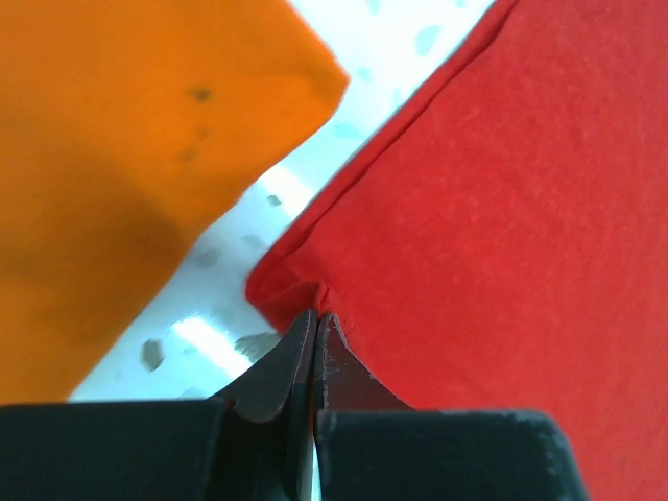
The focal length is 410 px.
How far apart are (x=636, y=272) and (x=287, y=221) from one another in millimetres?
259

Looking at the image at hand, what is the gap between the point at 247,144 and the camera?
12.9 centimetres

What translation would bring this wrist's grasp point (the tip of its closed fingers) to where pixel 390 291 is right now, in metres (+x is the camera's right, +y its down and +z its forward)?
(0.034, -0.005, 0.059)

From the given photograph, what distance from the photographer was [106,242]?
0.119 m

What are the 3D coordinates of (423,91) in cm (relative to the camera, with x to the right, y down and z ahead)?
(3.8, -7.5, 18.7)

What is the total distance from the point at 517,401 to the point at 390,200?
6.83 inches

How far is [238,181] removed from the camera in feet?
0.434

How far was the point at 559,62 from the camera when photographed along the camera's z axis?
213 millimetres

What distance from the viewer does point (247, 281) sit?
0.176m

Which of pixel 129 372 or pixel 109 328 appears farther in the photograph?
pixel 129 372

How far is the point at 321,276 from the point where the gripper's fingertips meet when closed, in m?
0.043

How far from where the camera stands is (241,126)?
0.127 metres

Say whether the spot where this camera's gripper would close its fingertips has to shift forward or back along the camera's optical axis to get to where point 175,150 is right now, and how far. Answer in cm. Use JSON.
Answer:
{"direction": "back", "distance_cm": 3.0}

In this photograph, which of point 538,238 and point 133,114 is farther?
point 538,238

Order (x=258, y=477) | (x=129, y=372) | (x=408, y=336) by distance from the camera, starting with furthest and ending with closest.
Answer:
1. (x=408, y=336)
2. (x=129, y=372)
3. (x=258, y=477)

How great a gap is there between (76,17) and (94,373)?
0.126 metres

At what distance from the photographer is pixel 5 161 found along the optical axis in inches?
4.14

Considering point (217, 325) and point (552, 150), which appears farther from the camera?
point (552, 150)

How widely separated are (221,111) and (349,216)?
80mm

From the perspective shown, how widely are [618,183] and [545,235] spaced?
0.066 m

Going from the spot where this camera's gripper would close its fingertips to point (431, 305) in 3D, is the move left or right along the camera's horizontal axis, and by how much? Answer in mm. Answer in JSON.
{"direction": "right", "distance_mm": 57}

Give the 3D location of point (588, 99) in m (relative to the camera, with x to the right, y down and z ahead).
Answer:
(0.140, -0.087, 0.228)

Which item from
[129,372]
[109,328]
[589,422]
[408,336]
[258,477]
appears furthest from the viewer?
[589,422]

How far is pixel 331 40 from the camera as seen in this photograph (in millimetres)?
165

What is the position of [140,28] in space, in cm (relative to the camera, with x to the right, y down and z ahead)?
(-5.5, -6.2, 11.1)

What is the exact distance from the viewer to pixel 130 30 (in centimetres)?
11.0
